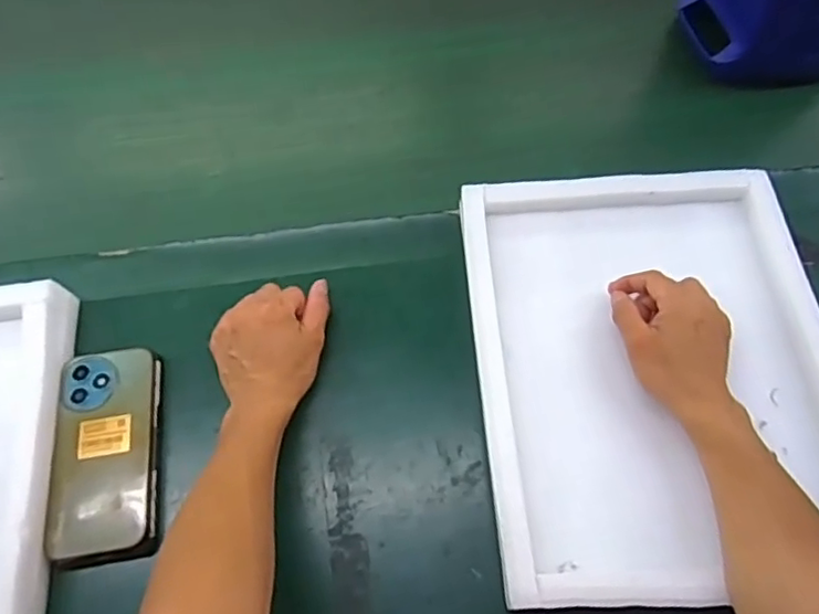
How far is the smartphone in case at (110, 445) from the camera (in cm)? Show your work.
Opposite edges: (106, 351), (100, 562)
True size ≈ 16.8 cm
Size in the image = sqrt((106 - 100)^2 + (562 - 351)^2) = 211 px
Focal length ≈ 650 px
Depth = focal length * true size / size in the image = 650 * 16.8 / 211 = 51.8 cm
